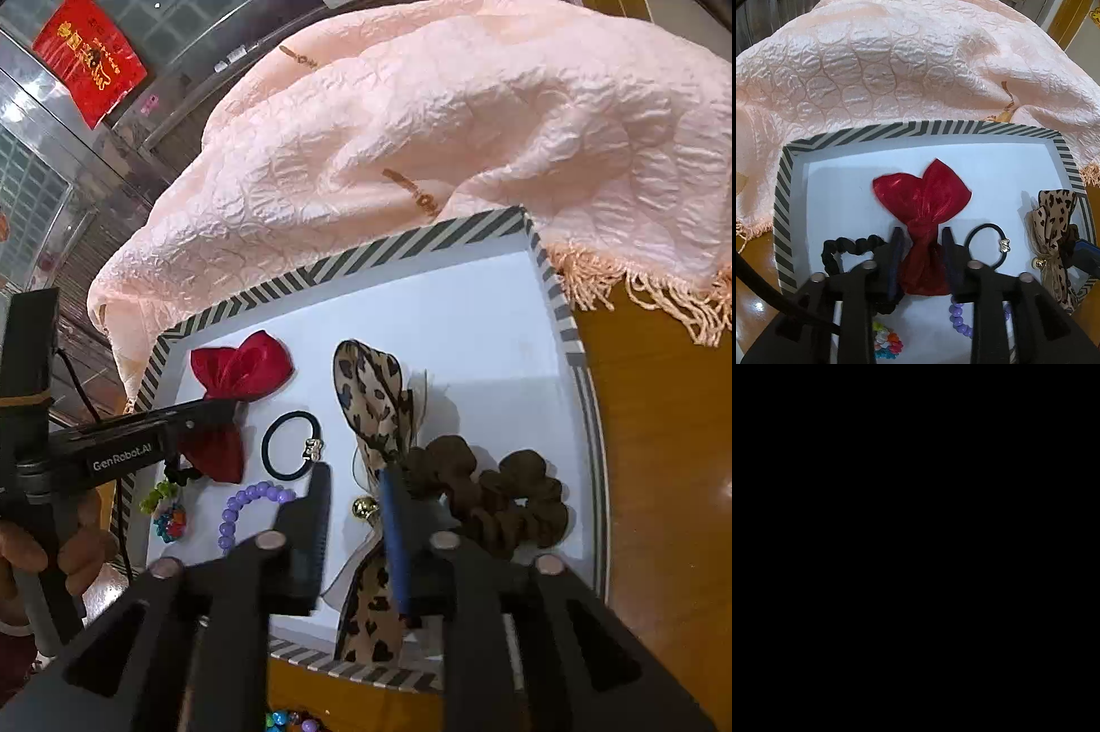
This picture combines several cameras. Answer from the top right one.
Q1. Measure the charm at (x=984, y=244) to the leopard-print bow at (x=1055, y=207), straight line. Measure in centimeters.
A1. 7.8cm

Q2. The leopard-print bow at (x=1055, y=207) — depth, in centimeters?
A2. 12.3cm

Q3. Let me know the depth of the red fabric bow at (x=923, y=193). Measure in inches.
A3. 4.9in

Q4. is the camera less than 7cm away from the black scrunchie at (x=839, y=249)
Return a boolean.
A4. false

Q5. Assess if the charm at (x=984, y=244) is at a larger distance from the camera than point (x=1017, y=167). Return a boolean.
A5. false

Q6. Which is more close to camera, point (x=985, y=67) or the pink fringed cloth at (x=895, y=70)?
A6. the pink fringed cloth at (x=895, y=70)

